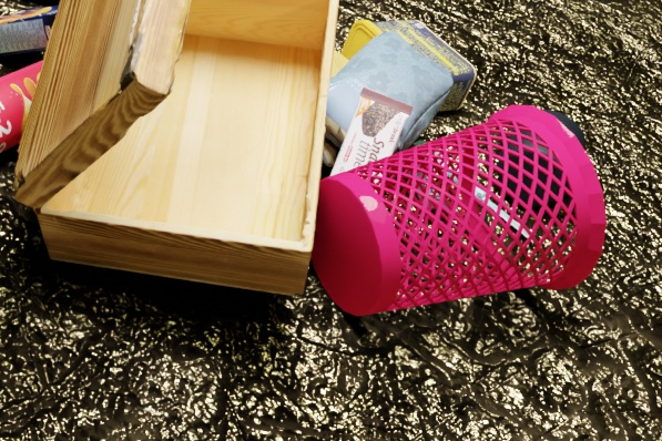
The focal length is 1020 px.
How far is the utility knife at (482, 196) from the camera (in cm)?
114.0
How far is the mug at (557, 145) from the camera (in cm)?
115.9
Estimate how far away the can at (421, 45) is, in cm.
128.0
